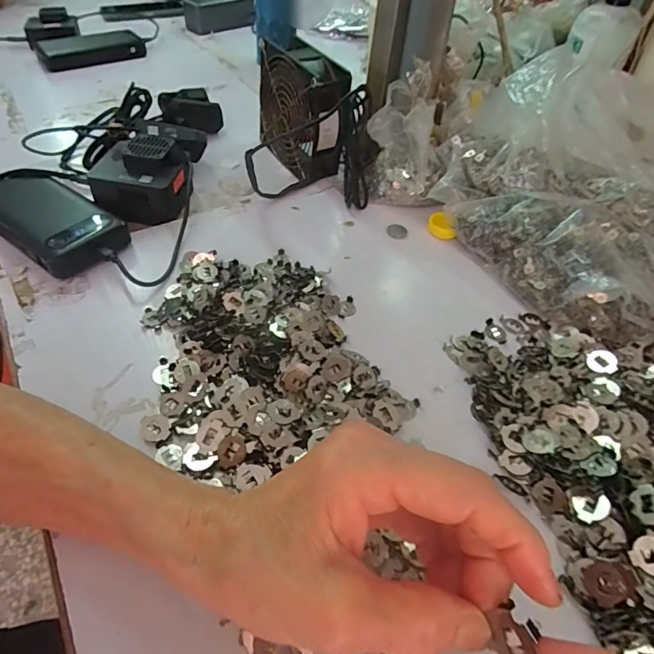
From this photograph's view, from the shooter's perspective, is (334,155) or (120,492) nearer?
(120,492)

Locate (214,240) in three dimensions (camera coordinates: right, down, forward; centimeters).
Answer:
(-10.4, -8.1, 40.3)

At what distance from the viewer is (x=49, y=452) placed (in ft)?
0.686

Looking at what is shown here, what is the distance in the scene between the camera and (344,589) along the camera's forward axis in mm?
149

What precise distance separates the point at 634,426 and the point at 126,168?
1.442ft

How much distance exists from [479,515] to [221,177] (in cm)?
45.1

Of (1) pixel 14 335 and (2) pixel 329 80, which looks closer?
(1) pixel 14 335

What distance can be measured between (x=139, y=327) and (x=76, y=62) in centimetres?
58.1

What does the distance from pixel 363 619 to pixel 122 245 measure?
1.125 feet

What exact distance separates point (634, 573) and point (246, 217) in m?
0.375

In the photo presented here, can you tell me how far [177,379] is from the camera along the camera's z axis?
29.4cm

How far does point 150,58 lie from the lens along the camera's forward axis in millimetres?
722

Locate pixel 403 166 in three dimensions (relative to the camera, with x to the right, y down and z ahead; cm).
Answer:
(7.5, -16.2, 44.7)

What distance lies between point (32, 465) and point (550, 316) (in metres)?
0.361

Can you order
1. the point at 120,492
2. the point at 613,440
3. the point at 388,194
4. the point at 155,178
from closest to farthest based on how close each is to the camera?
1. the point at 120,492
2. the point at 613,440
3. the point at 155,178
4. the point at 388,194

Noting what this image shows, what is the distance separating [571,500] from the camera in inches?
10.51

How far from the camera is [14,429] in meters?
0.216

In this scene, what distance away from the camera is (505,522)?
0.152 metres

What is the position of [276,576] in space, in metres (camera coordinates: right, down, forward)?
(-0.017, 0.081, 0.153)

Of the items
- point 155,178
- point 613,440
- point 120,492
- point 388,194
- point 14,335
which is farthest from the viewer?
point 388,194

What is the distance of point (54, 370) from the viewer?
302 mm

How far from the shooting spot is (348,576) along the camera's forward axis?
152 millimetres
